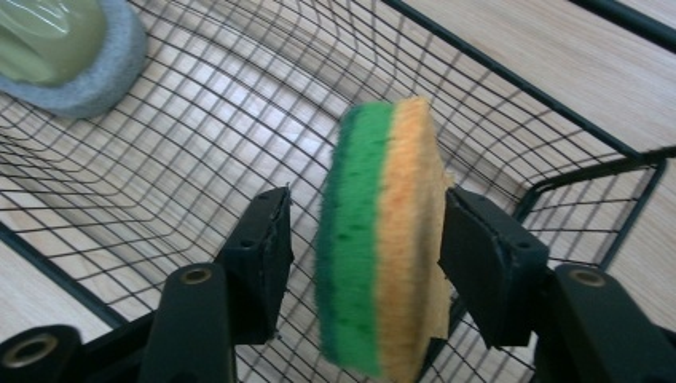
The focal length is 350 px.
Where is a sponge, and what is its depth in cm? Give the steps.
Location: (80, 98)
Edge pixels: (36, 105), (141, 27)
Apparent size = √((141 − 36)² + (105 − 27)²) = 131 px
Physical size ≈ 7.0 cm
Distance from the camera = focal length × physical size ÷ apparent size = 350 × 7.0 ÷ 131 = 18.7 cm
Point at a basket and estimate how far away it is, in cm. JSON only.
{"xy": [129, 184], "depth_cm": 19.6}
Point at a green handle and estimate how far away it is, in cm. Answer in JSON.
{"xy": [53, 29], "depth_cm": 17.2}
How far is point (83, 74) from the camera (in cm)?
18.2
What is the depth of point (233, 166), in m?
0.196
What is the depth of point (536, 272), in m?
0.068
